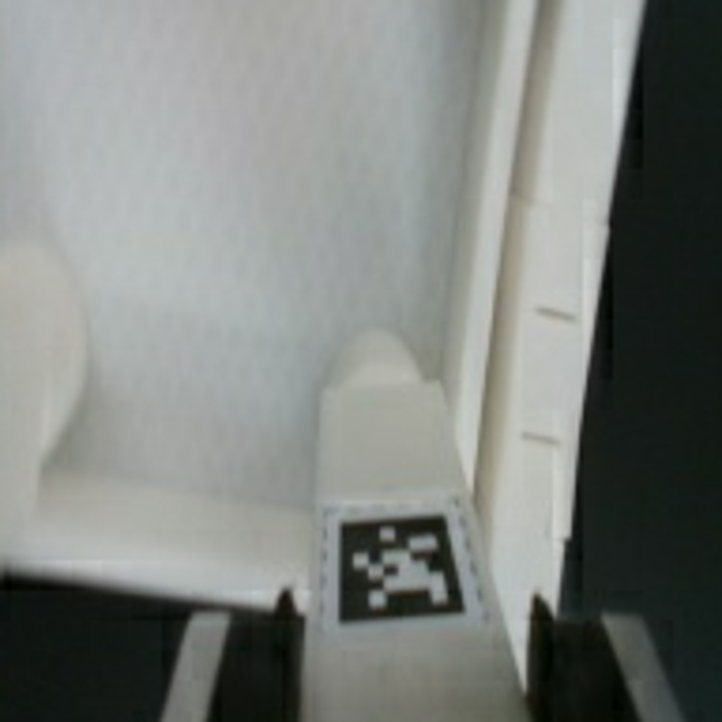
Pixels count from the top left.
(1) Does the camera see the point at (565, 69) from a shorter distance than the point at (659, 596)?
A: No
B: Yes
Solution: B: Yes
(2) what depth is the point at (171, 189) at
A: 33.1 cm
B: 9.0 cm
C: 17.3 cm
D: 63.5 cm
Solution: C: 17.3 cm
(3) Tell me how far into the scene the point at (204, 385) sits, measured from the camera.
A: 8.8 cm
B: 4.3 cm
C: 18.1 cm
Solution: C: 18.1 cm
